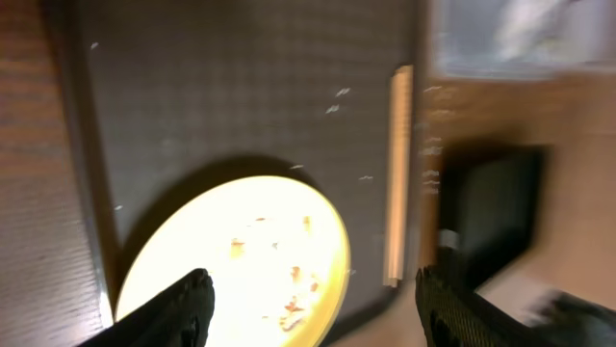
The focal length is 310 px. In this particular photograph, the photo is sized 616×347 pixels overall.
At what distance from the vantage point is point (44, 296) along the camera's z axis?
0.599ft

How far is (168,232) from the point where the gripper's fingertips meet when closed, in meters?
0.14

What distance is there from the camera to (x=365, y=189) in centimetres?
32.3

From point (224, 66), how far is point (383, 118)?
169 mm

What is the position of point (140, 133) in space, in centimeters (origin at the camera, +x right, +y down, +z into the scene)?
(-10.8, -2.6, 19.6)

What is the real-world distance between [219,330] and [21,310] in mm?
124

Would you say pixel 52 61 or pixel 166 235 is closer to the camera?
pixel 52 61

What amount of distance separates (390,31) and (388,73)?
4.0 cm

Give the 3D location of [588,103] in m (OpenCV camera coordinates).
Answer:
(0.627, -0.158, 0.696)

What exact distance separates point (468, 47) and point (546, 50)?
0.16 metres

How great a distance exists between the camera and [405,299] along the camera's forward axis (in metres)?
0.40

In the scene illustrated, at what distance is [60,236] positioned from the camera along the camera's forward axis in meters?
0.18

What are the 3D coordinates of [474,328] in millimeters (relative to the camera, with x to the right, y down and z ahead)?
(33, 31, 62)

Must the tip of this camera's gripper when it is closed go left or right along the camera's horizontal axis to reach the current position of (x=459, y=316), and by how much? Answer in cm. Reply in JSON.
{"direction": "right", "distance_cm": 3.3}

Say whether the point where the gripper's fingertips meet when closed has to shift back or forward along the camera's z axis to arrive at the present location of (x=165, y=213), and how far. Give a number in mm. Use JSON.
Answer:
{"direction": "forward", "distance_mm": 118}

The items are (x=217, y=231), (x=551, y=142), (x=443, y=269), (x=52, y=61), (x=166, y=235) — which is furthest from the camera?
(x=551, y=142)

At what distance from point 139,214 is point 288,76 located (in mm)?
148

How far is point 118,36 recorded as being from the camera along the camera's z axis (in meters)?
0.18

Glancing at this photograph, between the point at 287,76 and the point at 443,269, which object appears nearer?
the point at 287,76

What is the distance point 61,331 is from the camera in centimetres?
19.0

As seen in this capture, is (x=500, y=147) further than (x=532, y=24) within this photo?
Yes

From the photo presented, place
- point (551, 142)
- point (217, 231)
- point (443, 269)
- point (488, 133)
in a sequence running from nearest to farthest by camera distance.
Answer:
point (217, 231) → point (443, 269) → point (488, 133) → point (551, 142)

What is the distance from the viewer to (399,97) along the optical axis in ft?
1.06

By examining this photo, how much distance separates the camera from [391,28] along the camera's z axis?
0.30m

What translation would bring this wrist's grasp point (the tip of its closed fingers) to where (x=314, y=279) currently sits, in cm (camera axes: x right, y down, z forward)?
(0.5, 6.4, 19.6)

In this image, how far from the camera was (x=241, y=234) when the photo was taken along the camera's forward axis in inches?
9.55

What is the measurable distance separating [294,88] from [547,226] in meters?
0.65
